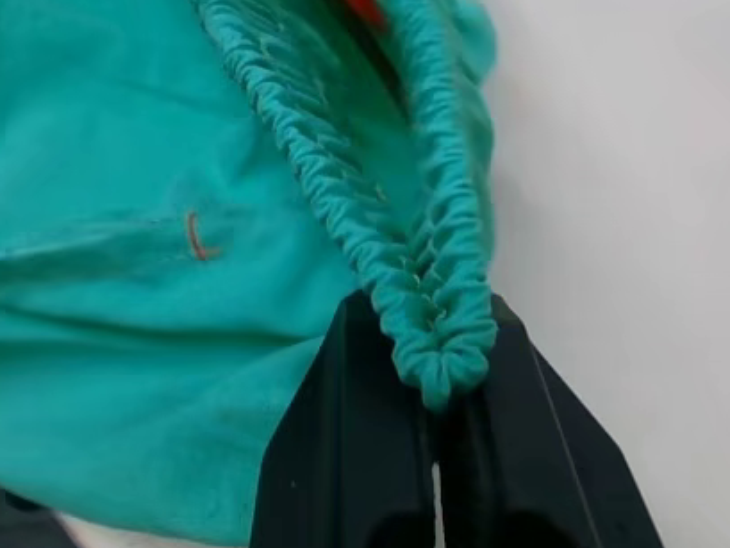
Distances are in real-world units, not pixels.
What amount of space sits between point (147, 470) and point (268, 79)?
0.213 feet

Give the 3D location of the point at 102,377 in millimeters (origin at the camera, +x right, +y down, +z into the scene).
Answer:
(-46, 18, 123)

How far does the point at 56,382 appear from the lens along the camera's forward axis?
0.412ft

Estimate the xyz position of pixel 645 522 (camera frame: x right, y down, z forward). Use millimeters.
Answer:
(24, 21, 63)

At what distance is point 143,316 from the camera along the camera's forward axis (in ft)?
0.396

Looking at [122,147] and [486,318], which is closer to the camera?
[486,318]

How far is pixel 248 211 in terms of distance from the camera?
0.124 m

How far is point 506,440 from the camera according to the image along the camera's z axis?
6.5 centimetres

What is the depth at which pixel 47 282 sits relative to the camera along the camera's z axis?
0.129m

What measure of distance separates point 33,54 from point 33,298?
6.0 cm

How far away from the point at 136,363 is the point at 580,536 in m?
0.084

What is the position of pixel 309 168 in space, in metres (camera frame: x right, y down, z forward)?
(-0.007, -0.013, 0.088)

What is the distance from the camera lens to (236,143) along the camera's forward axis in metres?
0.133

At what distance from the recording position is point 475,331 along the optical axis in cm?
7.2

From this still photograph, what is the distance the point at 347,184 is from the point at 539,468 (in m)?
0.040

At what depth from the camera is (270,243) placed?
0.120 m

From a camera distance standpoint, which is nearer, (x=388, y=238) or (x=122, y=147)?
(x=388, y=238)

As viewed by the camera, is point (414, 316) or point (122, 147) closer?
point (414, 316)

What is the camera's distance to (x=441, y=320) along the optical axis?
74 millimetres

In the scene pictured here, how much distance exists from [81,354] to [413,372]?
0.080 meters
